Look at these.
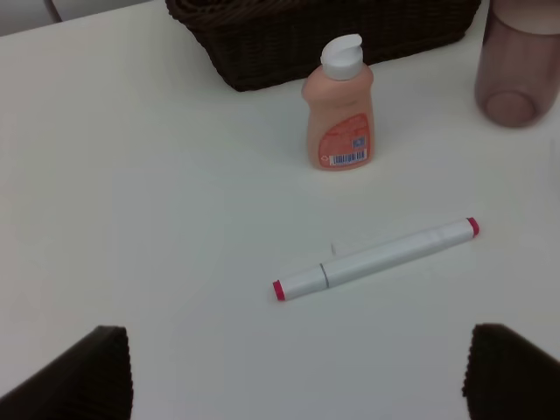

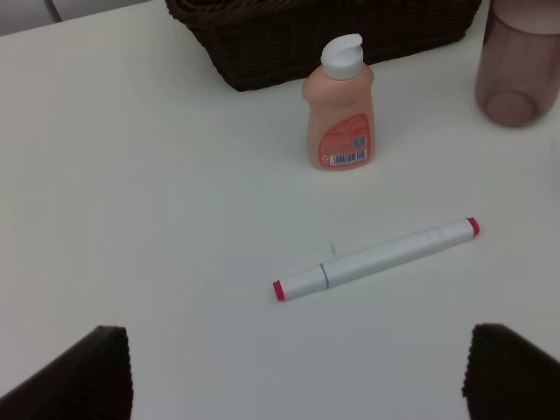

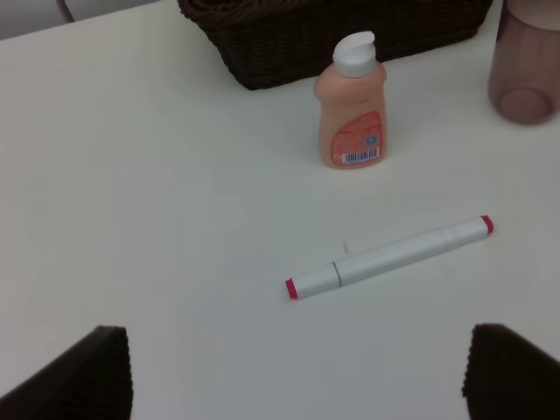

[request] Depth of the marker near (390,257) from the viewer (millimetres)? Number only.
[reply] 383
